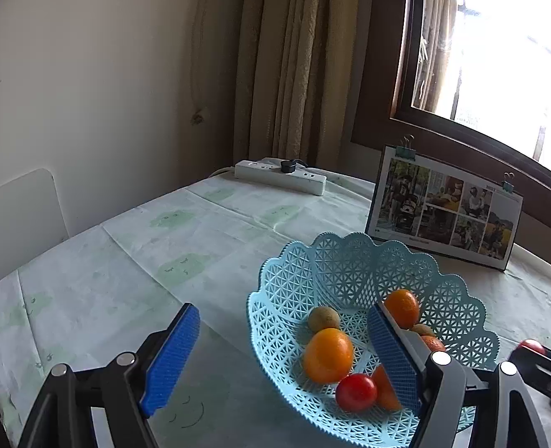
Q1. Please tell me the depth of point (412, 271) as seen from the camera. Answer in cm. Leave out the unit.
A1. 24.6

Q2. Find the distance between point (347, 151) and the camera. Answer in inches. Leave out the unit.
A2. 33.5

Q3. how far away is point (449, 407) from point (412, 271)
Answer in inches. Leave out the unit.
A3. 9.0

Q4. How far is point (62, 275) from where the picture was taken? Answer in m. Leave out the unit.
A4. 0.225

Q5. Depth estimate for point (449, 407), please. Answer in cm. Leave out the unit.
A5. 4.3

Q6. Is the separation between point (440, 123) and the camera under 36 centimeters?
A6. No

